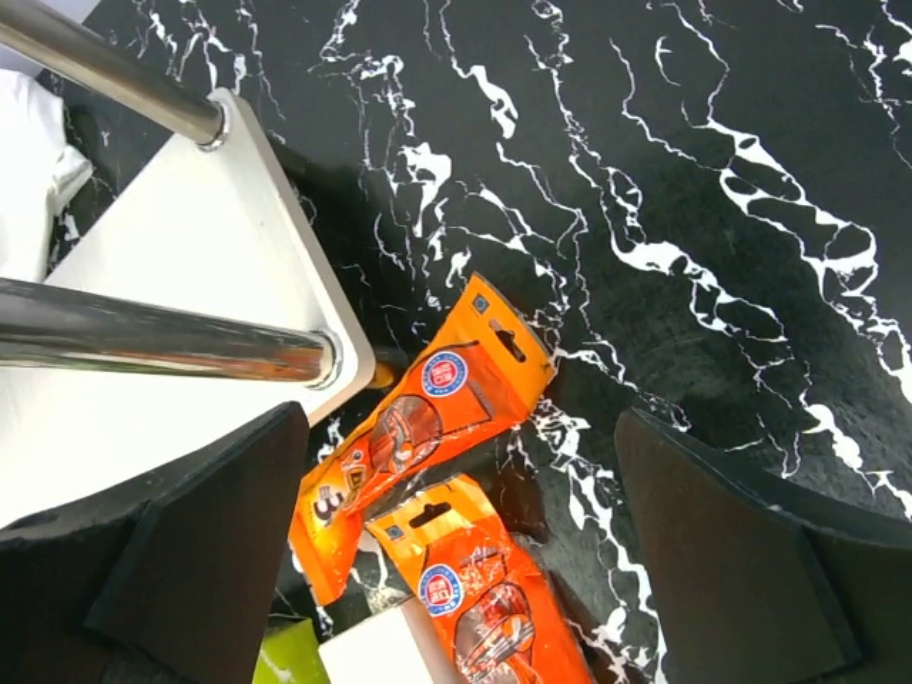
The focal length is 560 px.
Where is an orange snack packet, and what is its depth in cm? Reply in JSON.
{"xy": [482, 590], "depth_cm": 26.2}
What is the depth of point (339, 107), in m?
0.359
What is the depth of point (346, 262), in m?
0.344
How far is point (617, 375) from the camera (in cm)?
26.7
